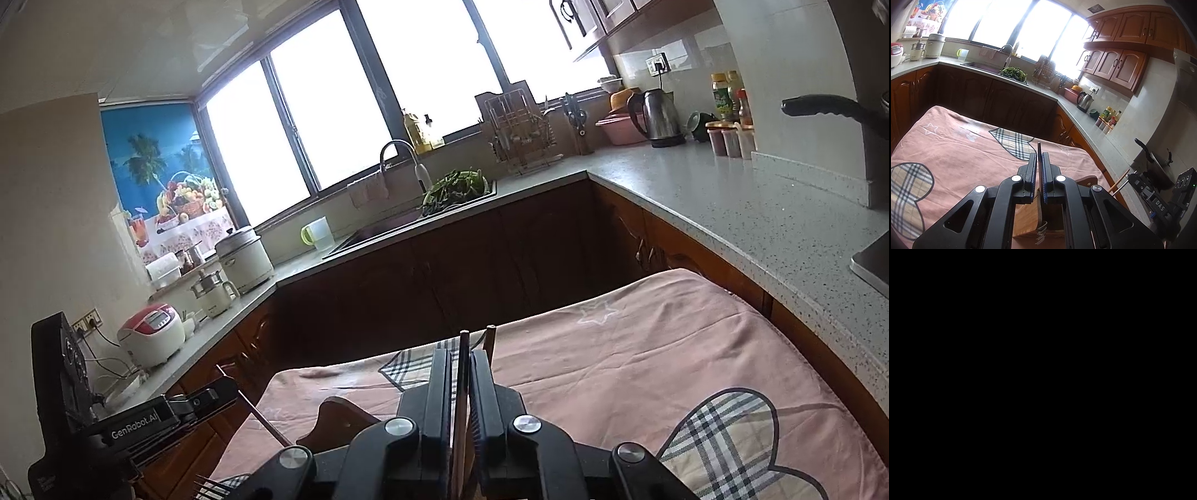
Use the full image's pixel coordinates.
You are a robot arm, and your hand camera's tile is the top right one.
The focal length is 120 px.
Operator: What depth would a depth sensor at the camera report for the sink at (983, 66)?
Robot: ~1.275 m
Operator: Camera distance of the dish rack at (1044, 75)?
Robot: ~1.464 m
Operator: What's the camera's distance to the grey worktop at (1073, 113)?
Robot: ~1.052 m
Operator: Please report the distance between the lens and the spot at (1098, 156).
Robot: ~0.596 m
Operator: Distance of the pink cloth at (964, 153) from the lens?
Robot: ~0.284 m
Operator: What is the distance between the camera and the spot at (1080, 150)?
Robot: ~0.597 m
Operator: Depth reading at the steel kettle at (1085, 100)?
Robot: ~1.364 m
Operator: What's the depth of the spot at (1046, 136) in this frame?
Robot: ~1.255 m
